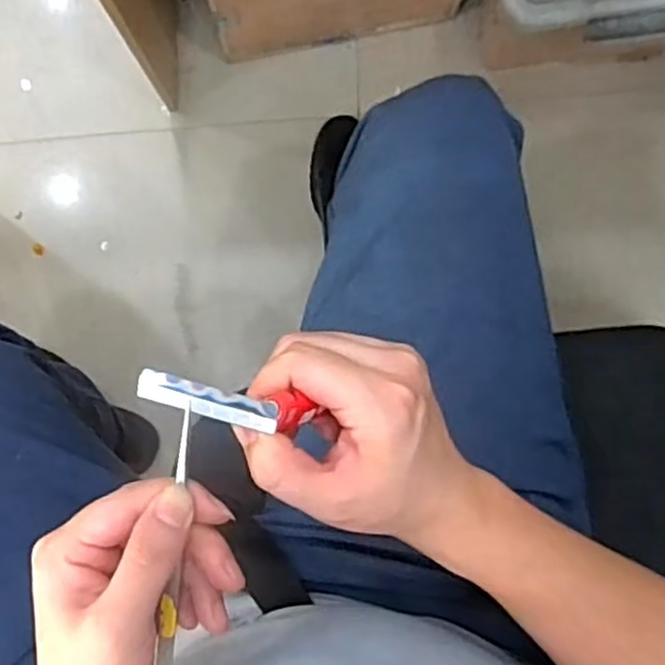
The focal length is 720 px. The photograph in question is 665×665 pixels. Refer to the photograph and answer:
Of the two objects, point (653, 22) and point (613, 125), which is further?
point (613, 125)

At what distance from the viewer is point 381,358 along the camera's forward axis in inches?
12.61

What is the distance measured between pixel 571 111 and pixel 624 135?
0.233 ft

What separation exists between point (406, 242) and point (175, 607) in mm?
277

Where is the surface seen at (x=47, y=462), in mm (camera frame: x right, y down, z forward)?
(-213, 97, 506)

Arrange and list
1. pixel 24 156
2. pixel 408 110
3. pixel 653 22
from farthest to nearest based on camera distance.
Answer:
pixel 24 156, pixel 653 22, pixel 408 110

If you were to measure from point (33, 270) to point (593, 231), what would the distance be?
764 mm

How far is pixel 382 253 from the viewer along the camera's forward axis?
19.30 inches

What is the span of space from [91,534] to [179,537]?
39 mm

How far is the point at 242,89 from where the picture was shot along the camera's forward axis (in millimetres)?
1010

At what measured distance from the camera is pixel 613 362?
1.888ft

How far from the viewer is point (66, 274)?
99.9cm

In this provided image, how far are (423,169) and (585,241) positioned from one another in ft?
2.008

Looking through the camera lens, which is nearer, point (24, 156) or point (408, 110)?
point (408, 110)

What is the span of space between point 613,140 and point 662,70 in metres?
0.117

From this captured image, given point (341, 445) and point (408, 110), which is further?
point (408, 110)

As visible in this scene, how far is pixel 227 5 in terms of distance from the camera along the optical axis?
842mm

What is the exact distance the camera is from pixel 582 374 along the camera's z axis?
575mm

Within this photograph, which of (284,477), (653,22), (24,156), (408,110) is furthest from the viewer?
(24,156)

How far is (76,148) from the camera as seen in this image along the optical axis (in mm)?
990

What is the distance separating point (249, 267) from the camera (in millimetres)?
1007

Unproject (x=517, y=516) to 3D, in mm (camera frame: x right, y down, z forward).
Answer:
(85, 89, 357)

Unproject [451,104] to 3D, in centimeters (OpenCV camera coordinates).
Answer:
(7.3, -14.7, 51.1)
